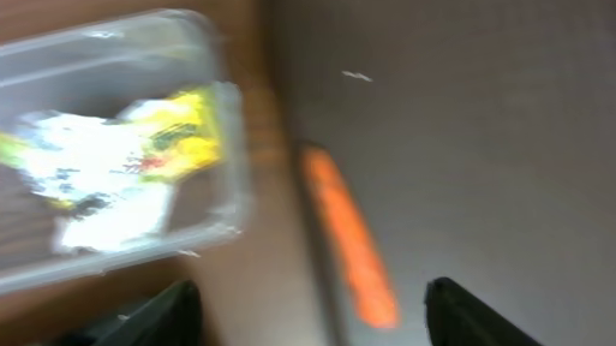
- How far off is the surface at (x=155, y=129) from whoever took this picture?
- 29.1 centimetres.
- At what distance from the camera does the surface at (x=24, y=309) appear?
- The camera is 30.4 centimetres from the surface at (x=24, y=309).
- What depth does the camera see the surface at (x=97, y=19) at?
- Approximately 31.9 centimetres.
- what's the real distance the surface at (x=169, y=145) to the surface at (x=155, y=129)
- I'd say 1.6 centimetres.
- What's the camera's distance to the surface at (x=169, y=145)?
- About 29.1 centimetres.
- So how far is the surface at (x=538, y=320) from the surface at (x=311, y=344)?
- About 17.2 centimetres, straight-line.
